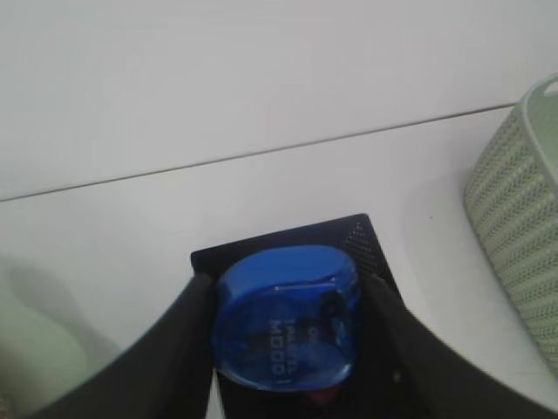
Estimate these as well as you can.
**What's the spatial distance between the pen holder at (362, 240) and the blue pencil sharpener at (285, 325)?
(A) 2.7 inches (B) 4.3 inches (C) 1.6 inches**
(A)

**I need to know: is the blue pencil sharpener at (285, 325) over 10 inches from the camera?
(A) No (B) Yes**
(A)

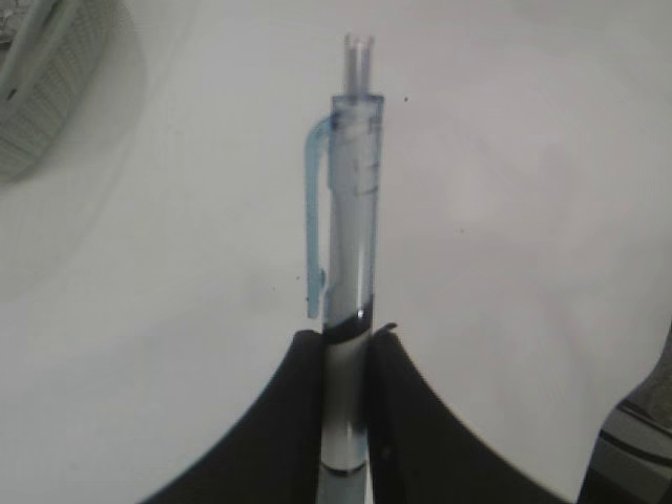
**What's the spatial distance between point (443, 140) and point (161, 100)?
(A) 9.3 inches (B) 14.4 inches (C) 6.1 inches**
(C)

**I need to know: is point (105, 486) over 20 inches from the camera?
(A) No (B) Yes**
(A)

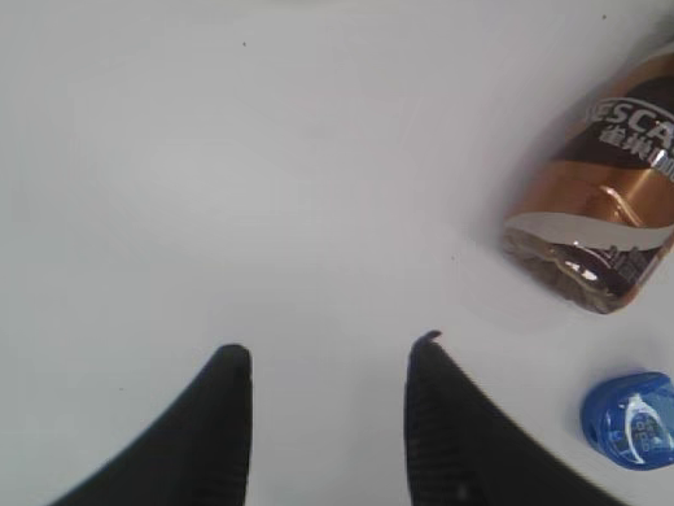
**What's the spatial distance between point (81, 312) and the coffee bottle at (627, 179)?
(A) 6.3 inches (B) 9.1 inches**
(B)

**I need to know: is point (245, 235) over 7.1 inches from the camera?
(A) No (B) Yes**
(B)

